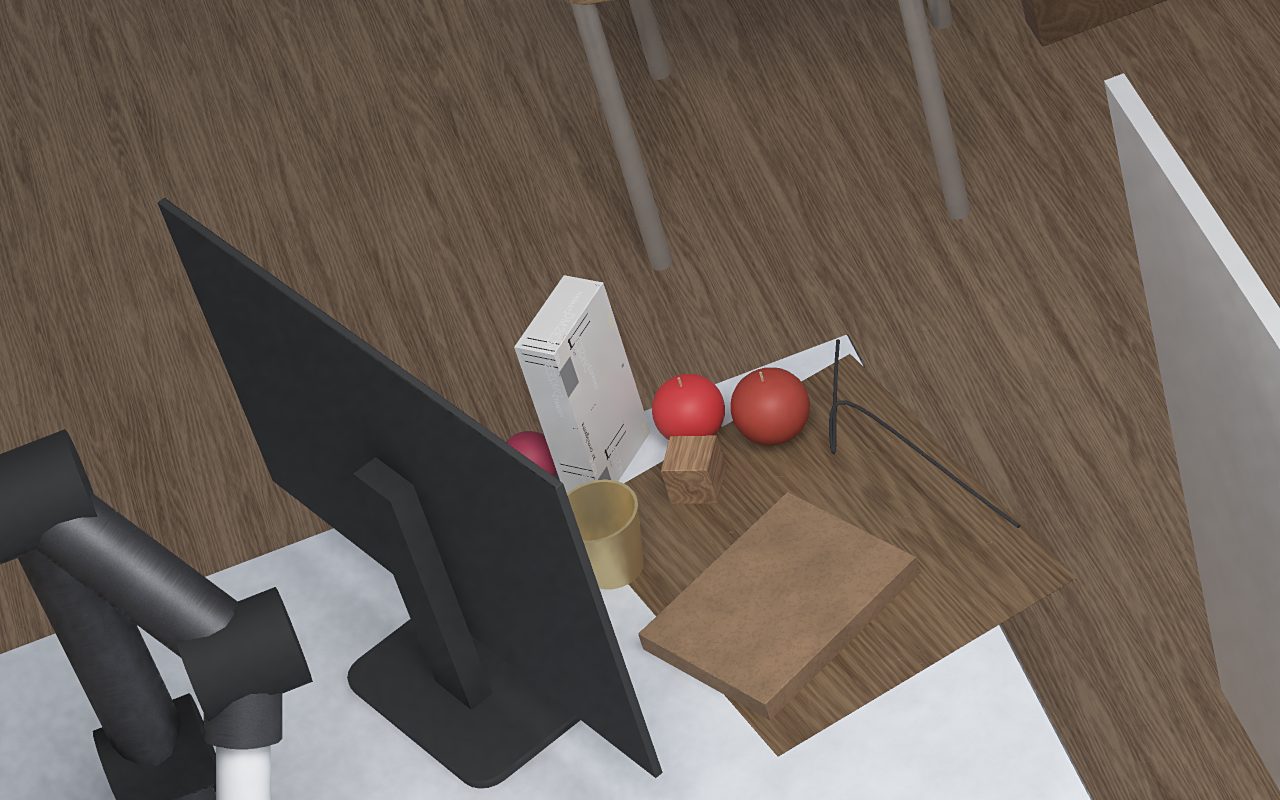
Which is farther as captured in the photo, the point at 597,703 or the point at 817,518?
the point at 817,518

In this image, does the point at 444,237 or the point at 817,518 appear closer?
the point at 817,518

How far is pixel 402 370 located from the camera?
3.24 m

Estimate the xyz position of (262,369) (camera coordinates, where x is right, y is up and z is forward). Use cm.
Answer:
(-33.5, 2.7, 352.5)

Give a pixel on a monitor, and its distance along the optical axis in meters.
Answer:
(429,522), 3.408 meters

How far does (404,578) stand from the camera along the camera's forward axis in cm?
346.9

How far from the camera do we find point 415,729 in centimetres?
354.7

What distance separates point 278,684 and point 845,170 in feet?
6.65

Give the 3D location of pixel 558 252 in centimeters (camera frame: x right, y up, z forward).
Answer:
(-10.4, 18.8, 506.6)

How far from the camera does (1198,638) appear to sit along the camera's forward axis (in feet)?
14.29

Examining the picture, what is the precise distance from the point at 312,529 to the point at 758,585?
1.34m

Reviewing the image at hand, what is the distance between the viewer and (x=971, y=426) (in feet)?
15.32

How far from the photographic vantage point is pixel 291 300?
10.964ft

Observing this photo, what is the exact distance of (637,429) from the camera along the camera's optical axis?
374.3 centimetres

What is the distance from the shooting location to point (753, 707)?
11.409ft

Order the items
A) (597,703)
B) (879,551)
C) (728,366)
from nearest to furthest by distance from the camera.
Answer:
(597,703) < (879,551) < (728,366)

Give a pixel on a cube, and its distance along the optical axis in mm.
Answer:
(693, 469), 3653 mm

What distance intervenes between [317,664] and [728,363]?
1.29 metres

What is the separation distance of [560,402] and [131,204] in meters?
1.83
